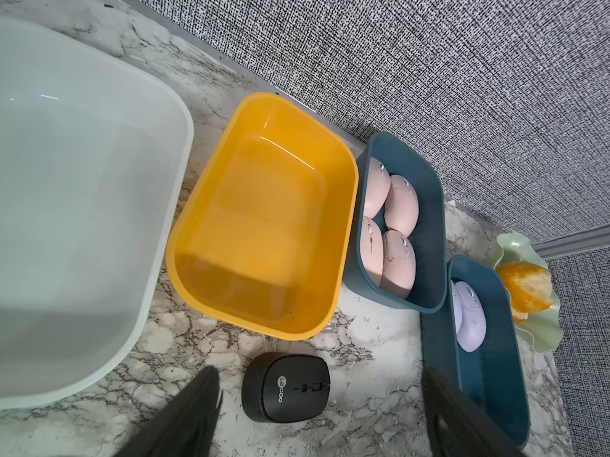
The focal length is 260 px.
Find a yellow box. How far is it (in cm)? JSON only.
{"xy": [267, 238], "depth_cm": 30.7}
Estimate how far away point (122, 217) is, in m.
0.239
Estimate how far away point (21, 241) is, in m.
0.201
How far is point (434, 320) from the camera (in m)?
0.367
